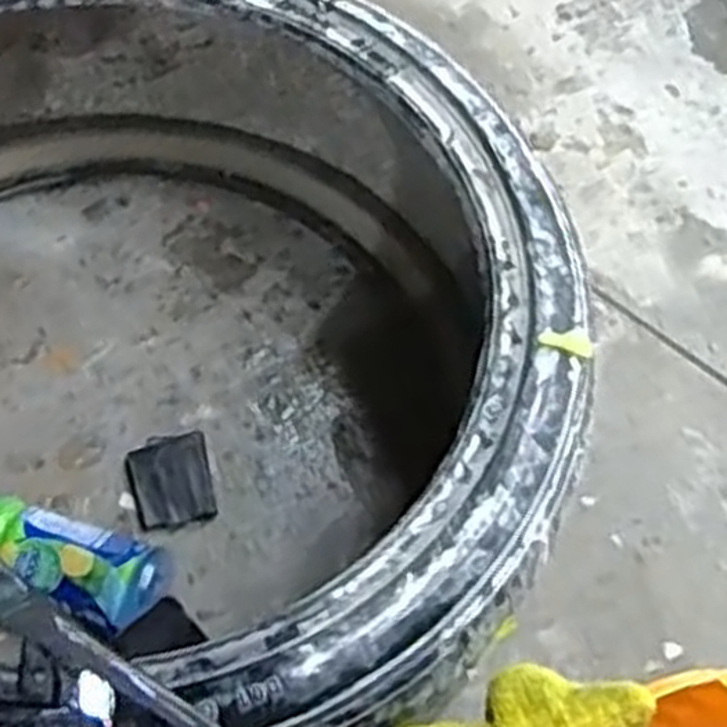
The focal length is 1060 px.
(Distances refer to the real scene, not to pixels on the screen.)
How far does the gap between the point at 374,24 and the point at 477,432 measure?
33.3cm

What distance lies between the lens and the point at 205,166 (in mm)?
987

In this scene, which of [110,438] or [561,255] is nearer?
[561,255]

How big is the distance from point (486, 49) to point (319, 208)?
0.973ft

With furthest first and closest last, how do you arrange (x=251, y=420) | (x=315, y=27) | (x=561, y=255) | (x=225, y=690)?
(x=251, y=420)
(x=315, y=27)
(x=561, y=255)
(x=225, y=690)

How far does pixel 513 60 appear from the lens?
1129mm

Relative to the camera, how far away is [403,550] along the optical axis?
0.583m

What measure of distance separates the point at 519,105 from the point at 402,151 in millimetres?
237

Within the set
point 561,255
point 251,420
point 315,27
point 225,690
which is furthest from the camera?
point 251,420

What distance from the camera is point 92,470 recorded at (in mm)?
841

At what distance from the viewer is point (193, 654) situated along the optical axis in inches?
21.46

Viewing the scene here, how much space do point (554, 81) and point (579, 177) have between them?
131 mm

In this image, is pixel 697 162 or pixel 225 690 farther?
pixel 697 162

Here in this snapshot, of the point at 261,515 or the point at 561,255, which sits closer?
the point at 561,255

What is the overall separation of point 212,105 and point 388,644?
586mm

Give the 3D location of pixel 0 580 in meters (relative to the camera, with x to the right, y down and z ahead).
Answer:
(-0.165, 0.099, 0.481)

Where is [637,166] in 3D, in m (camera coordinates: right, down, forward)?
(0.267, -0.195, 1.071)

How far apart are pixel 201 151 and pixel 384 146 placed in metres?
0.185

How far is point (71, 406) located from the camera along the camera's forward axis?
866 millimetres

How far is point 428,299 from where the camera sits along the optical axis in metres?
0.924

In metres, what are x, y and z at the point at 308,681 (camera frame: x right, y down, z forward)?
(-0.029, 0.154, 0.539)

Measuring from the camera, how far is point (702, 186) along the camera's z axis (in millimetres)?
1064

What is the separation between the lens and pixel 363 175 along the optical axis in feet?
3.108
